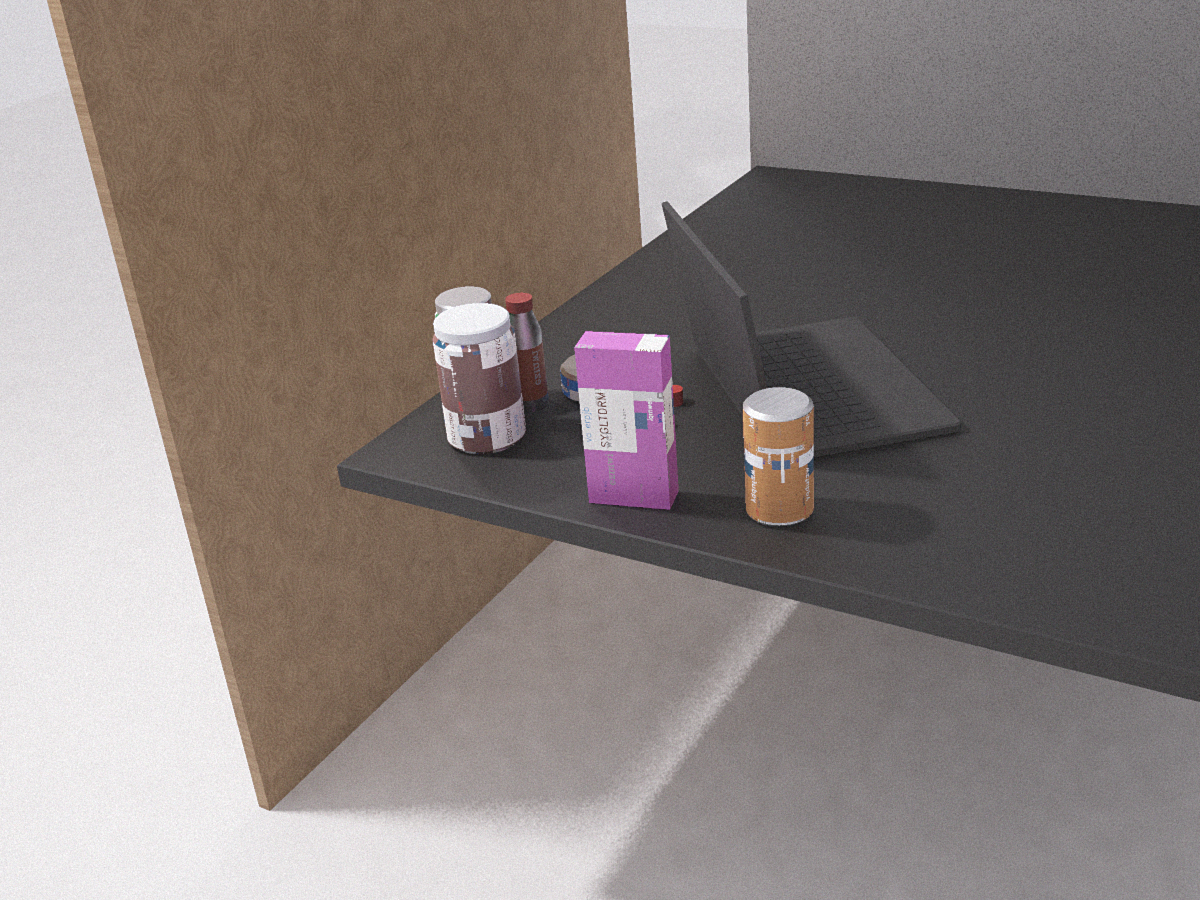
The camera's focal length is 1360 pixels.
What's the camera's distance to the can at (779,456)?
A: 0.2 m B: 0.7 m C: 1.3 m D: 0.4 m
C
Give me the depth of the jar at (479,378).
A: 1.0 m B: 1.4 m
B
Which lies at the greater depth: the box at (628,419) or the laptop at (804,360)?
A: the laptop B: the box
A
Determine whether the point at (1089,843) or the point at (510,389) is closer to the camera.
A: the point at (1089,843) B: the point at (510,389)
B
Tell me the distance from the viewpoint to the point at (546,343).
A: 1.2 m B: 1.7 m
B
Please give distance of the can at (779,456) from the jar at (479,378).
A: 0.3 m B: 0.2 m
A
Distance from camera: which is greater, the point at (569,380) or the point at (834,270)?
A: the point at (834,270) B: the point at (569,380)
A
